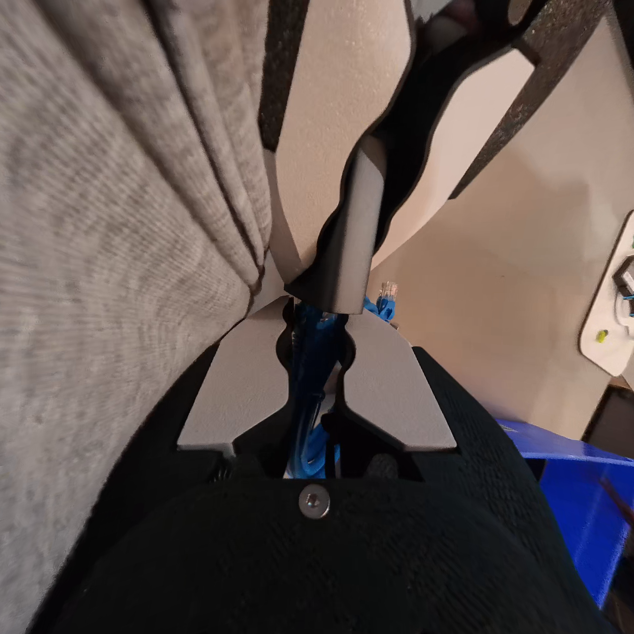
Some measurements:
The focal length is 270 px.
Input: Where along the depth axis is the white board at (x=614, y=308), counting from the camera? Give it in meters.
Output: ~0.396 m
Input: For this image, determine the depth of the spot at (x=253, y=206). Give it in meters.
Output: ~0.071 m
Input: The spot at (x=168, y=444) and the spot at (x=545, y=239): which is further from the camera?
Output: the spot at (x=545, y=239)
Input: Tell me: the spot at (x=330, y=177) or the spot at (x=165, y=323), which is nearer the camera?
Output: the spot at (x=165, y=323)
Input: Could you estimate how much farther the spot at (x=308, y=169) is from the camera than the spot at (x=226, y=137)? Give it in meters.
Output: ~0.027 m
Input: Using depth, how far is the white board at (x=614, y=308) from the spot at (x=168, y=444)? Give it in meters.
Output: ~0.584 m
